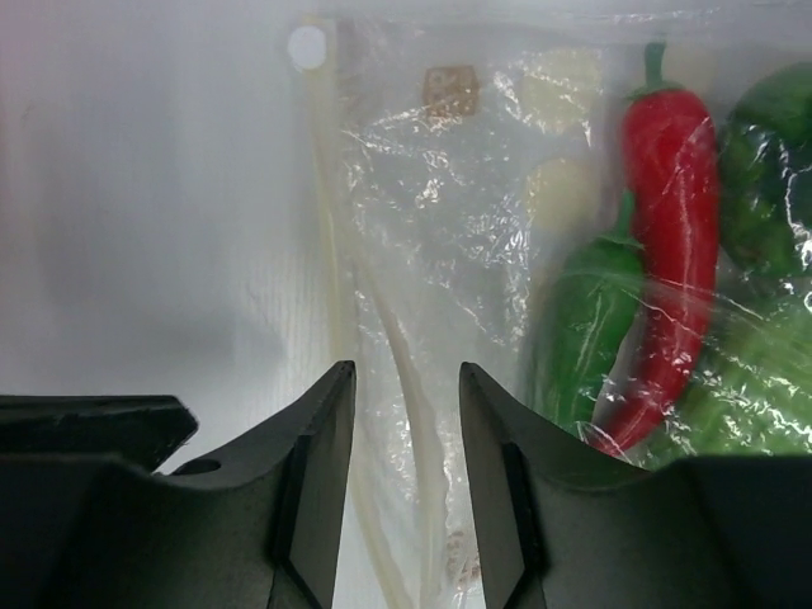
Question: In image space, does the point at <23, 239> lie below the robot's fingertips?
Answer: no

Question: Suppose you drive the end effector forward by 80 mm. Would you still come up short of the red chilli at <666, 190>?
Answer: no

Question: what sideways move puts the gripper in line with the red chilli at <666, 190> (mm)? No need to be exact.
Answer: right by 93 mm

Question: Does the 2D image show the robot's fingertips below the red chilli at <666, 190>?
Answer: yes

